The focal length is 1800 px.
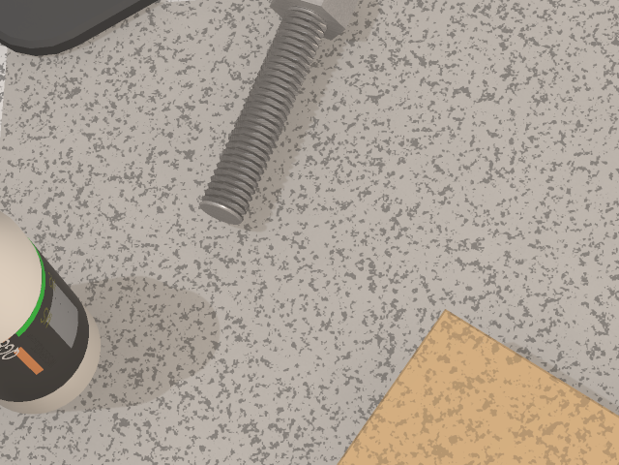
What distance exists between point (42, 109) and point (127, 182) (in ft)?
0.144

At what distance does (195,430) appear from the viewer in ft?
1.920

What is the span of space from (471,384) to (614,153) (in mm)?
109

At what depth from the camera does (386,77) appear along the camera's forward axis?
62.1cm

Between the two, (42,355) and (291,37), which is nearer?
(42,355)

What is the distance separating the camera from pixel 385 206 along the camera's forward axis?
0.603 metres

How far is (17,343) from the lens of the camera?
539 millimetres

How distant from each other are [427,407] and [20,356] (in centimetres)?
12.4

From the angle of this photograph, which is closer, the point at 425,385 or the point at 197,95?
the point at 425,385

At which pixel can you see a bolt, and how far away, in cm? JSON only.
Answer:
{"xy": [271, 102], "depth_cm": 60.3}

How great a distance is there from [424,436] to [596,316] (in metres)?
0.082

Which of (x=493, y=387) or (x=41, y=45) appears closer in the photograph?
(x=493, y=387)

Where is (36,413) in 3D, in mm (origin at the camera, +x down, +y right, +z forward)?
(60, -90, 595)

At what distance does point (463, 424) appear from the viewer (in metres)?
0.531

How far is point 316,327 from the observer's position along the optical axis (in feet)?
1.941

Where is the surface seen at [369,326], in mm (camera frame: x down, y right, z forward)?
(31, 20, 589)

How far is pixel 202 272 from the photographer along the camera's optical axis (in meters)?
0.605

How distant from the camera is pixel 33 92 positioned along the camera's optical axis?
0.640 meters
